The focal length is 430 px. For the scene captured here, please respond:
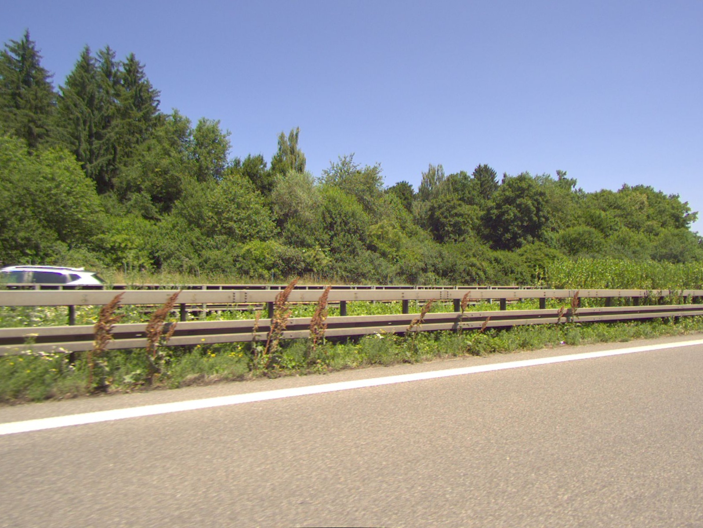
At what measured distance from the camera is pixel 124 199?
1757 inches

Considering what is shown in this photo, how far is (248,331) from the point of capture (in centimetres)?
606

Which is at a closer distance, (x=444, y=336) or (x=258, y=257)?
(x=444, y=336)

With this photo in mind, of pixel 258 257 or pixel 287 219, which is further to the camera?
pixel 287 219

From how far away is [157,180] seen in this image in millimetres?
40861

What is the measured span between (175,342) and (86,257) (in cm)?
2908

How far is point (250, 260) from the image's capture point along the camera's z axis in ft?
112

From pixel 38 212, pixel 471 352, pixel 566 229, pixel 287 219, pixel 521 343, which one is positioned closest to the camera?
pixel 471 352

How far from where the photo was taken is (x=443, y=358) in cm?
725

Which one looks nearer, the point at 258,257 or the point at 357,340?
the point at 357,340

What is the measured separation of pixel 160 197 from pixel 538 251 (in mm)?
43731

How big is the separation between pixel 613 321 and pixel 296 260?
2769 cm

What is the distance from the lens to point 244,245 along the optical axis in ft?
112

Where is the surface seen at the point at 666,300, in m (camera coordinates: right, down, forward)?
(8.91, 0.99, 12.45)

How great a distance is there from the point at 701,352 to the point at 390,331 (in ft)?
19.8

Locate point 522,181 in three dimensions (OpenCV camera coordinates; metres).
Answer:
(25.91, -12.03, 66.60)

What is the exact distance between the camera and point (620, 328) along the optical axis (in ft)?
34.1

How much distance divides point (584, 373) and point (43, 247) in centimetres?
3214

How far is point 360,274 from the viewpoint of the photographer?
39240 mm

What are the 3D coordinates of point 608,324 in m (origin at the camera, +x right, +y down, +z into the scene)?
(6.21, 1.40, 10.61)

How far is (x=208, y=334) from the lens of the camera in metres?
5.94

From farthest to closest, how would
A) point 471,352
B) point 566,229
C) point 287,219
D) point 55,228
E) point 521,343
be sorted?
point 566,229, point 287,219, point 55,228, point 521,343, point 471,352

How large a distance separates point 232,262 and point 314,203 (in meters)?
11.1
